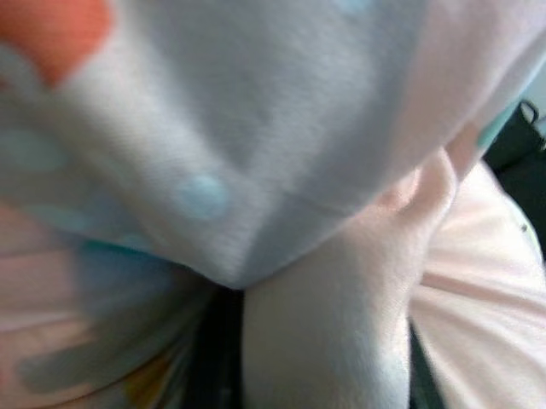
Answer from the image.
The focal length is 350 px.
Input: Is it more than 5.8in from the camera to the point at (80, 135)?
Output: no
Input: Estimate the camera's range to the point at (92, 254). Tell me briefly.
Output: The camera depth at the point at (92, 254) is 3.1in.
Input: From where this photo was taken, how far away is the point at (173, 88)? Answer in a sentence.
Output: The range from the camera to the point at (173, 88) is 2.6in.
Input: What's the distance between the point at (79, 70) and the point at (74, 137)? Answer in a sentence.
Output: Between the point at (79, 70) and the point at (74, 137), the distance is 0.6in.
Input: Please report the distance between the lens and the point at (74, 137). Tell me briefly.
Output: Measured from the camera, the point at (74, 137) is 2.6in away.
